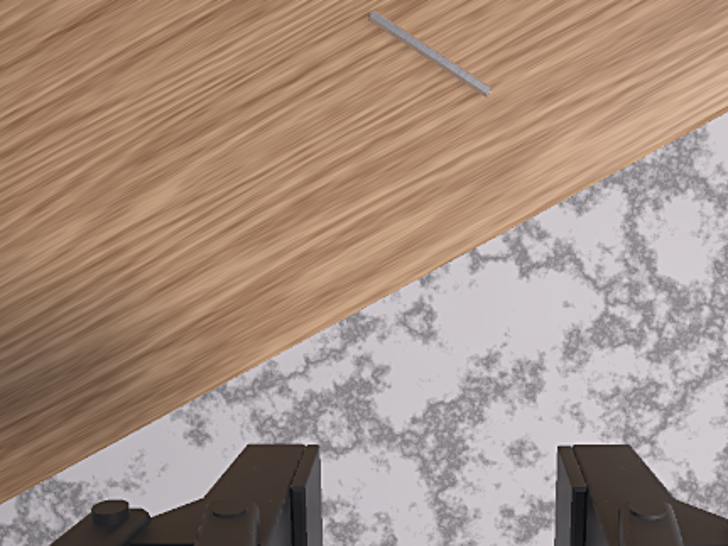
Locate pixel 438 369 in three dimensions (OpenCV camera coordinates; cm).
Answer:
(8.9, 11.5, 109.9)

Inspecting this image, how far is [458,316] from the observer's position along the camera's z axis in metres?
1.095

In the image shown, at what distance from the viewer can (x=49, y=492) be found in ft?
3.782

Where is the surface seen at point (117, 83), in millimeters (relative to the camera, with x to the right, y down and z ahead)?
(-95, -73, 369)

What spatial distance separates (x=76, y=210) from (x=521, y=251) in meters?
0.774

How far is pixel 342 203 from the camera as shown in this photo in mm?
361

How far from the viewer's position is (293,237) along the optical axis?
363 millimetres

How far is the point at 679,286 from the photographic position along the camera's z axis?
1.067 meters

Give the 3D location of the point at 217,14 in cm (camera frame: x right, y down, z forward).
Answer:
(-5.6, -9.9, 36.5)

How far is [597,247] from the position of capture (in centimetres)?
107.6

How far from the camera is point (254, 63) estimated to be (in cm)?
36.4

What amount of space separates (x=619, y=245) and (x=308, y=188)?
78.1 cm

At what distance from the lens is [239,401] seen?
112.6cm

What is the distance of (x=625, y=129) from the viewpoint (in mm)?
349
